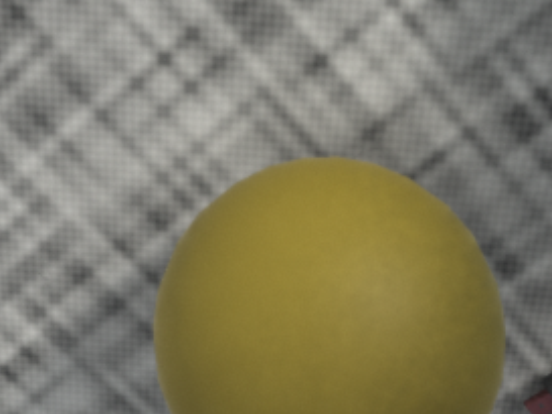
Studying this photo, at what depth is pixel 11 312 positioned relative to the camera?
190 millimetres

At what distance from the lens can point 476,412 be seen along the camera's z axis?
0.128 metres

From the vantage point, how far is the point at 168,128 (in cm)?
17.0

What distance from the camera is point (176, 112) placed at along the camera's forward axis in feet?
0.551

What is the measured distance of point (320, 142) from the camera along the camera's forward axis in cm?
17.0

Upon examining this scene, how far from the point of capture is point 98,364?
19.6 centimetres

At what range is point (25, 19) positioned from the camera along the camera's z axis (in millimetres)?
161

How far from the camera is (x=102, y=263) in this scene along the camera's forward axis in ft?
0.604

